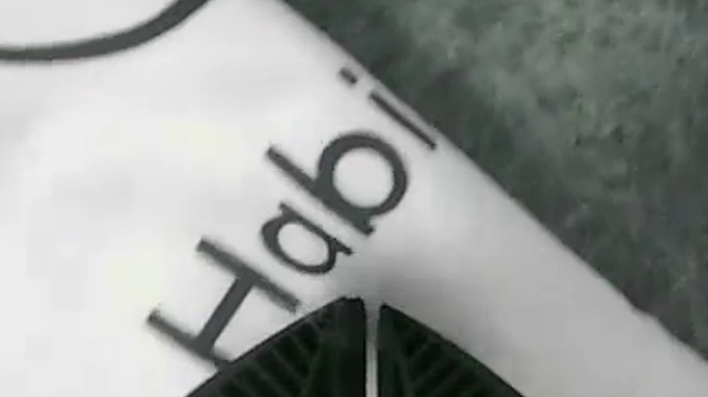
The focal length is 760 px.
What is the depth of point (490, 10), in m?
0.120
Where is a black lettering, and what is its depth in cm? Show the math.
Location: (320, 184)
Endpoints: (317, 198), (368, 134)
Span in pixels = √((368 - 317)² + (198 - 134)²) = 82 px
True span ≈ 1.3 cm
Distance from the camera = focal length × true span / span in pixels = 760 × 1.3 / 82 = 12.0 cm
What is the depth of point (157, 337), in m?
0.123
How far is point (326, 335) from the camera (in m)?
0.117
